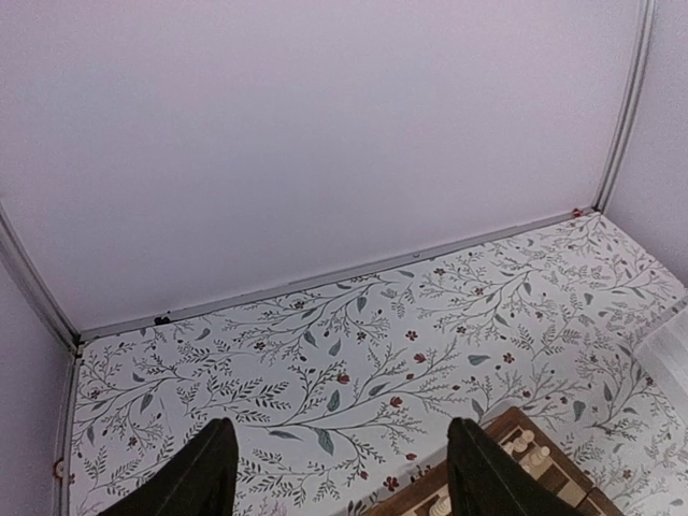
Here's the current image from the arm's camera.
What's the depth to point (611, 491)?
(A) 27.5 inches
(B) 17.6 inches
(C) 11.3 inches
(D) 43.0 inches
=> C
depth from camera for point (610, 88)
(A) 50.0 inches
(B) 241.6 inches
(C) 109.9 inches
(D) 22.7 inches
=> D
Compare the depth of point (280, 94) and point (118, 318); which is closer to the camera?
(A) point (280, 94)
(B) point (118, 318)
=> A
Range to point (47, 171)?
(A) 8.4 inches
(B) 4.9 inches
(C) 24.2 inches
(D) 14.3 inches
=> D
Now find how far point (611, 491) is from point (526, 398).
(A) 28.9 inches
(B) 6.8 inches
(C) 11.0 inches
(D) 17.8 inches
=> B
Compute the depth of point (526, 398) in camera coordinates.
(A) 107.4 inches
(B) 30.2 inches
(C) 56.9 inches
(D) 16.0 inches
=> D
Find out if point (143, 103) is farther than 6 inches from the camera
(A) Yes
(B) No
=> A
